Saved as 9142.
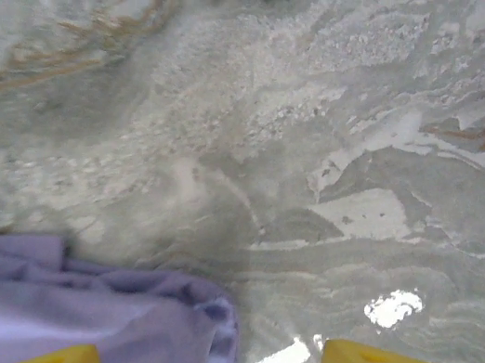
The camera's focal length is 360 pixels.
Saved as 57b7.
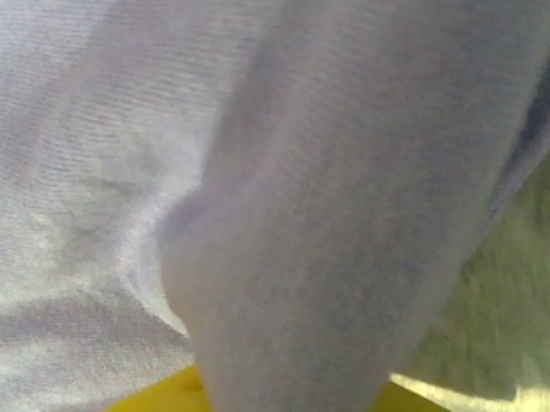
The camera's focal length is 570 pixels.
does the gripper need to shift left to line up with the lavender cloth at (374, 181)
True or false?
False
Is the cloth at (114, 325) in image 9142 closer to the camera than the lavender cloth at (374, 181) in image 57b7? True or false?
False
